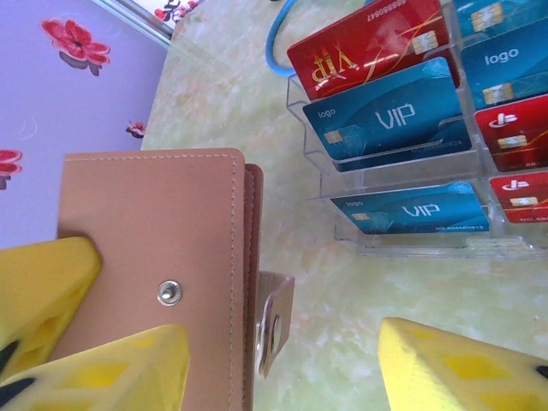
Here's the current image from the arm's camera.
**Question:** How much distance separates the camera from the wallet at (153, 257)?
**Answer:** The camera is 12.1 centimeters from the wallet at (153, 257).

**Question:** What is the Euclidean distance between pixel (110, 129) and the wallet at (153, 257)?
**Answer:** Around 65.8 centimeters.

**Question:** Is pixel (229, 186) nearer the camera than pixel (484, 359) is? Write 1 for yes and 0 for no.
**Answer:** 0

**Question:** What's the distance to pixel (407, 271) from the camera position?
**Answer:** 23.1 centimeters, roughly.

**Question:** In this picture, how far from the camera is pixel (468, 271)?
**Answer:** Roughly 20.4 centimeters.

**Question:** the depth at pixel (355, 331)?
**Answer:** It's 24.5 centimeters away.

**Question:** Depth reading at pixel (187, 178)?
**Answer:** I'd estimate 12.0 centimeters.

